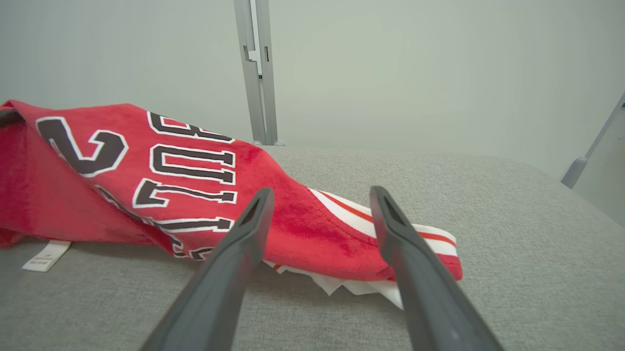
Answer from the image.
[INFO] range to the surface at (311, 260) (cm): 16.1
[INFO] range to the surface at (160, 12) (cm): 57.9
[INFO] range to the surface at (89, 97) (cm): 70.5
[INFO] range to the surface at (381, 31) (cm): 57.0
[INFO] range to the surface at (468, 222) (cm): 26.0
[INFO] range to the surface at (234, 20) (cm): 58.2
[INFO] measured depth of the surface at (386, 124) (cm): 68.7
